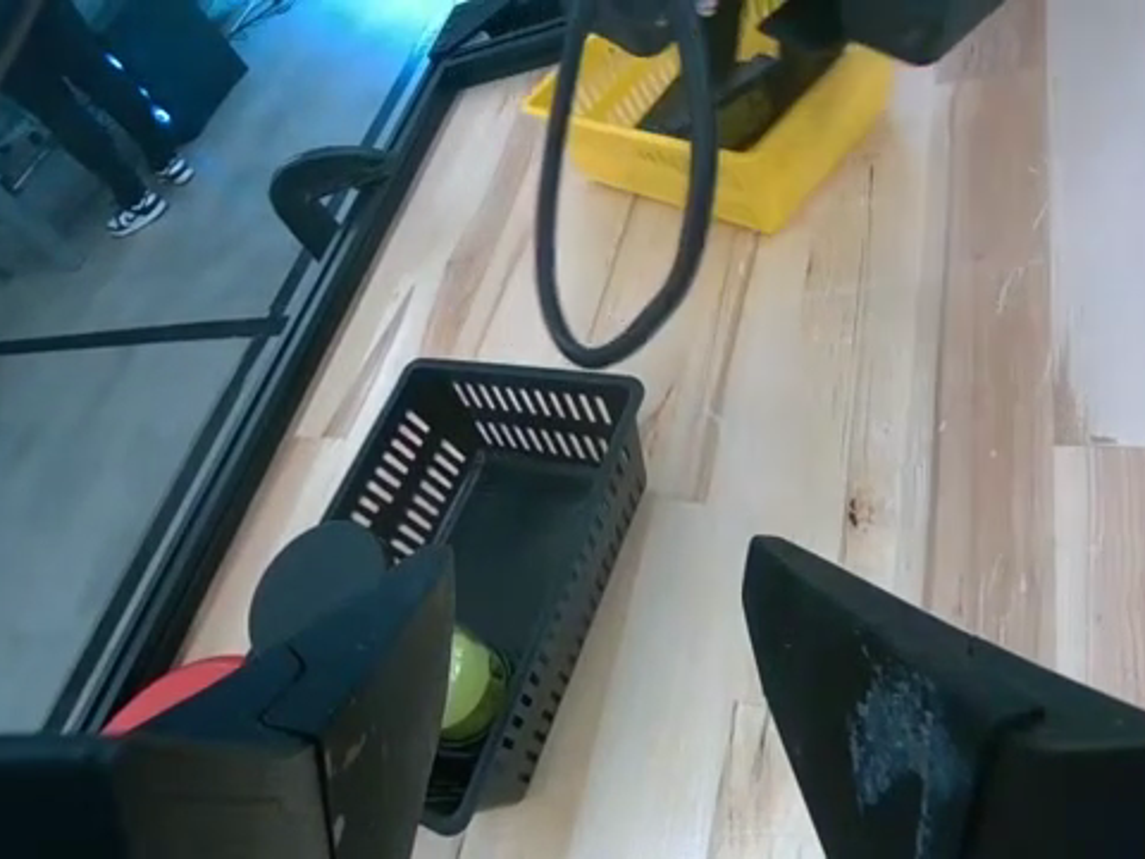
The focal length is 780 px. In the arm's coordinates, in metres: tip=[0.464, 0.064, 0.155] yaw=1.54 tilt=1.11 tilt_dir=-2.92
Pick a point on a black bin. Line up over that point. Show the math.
Black bin: pixel (497, 468)
Going straight down, the gripper lands at: (823, 826)
Error right in the picture ≈ -0.104 m
Error up in the picture ≈ 0.155 m
Picture right, in the arm's axes = (cos(yaw), sin(yaw)) = (cos(1.54), sin(1.54)) = (0.031, 1.000)
Picture up, in the arm's axes = (-sin(yaw), cos(yaw)) = (-1.000, 0.031)
Move = error right * picture right + error up * picture up = -0.104 * (0.031, 1.000) + 0.155 * (-1.000, 0.031) = (-0.158, -0.099) m
Target = tip + move = (0.464, 0.064) + (-0.158, -0.099) = (0.306, -0.035) m
Length of the move = sqrt((-0.158)^2 + (-0.099)^2) = 0.186 m
Lined up before moving (within 0.02 m)? 0.186 >= 0.02, so no
